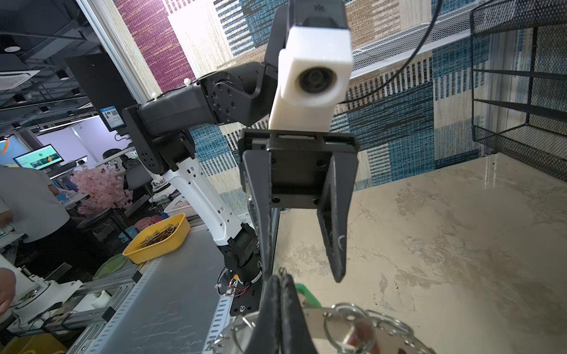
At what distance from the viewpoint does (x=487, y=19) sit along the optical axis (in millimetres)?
421

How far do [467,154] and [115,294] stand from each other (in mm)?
1292

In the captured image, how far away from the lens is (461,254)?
398mm

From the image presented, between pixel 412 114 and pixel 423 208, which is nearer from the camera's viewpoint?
pixel 423 208

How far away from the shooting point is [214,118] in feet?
0.892

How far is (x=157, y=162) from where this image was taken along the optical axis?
376mm

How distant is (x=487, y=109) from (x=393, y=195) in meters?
0.365

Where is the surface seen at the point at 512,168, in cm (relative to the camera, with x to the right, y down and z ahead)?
(61.6, -1.4, 52.7)

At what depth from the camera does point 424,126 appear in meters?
0.641

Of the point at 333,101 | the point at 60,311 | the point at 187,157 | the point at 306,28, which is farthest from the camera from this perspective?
the point at 60,311

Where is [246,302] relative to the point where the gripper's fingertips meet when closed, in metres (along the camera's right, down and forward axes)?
(-0.079, 0.235, 0.381)

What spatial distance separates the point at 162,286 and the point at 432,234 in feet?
2.553

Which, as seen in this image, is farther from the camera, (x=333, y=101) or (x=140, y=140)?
(x=140, y=140)

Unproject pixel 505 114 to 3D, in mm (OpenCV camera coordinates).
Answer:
(630, -157, 557)

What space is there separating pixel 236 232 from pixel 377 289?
0.324 m

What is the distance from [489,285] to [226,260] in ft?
1.656

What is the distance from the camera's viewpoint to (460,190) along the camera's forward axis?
0.530 metres

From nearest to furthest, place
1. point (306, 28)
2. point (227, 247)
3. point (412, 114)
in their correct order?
point (306, 28), point (227, 247), point (412, 114)

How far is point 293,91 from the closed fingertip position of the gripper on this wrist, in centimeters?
10.1

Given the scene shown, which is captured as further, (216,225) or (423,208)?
(423,208)

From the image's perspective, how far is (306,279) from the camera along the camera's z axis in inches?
18.75

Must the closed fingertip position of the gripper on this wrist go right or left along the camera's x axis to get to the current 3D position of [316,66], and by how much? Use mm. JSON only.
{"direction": "right", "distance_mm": 20}

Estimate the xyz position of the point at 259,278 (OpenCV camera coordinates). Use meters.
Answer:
(-0.055, 0.254, 0.520)

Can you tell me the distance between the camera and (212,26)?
57.5cm

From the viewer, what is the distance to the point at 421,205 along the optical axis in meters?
0.534

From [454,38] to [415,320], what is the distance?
1.866 ft

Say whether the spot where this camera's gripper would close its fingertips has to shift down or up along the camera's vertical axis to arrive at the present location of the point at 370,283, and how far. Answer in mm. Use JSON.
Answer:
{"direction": "down", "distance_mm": 163}
